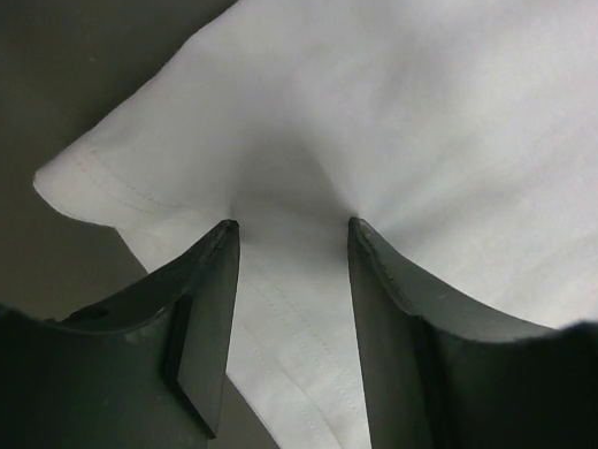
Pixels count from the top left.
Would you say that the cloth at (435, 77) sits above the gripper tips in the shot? Yes.
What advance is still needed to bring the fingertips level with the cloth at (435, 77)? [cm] 2.4 cm along the approach axis.
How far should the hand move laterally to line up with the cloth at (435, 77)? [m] Should be 0.041 m right.
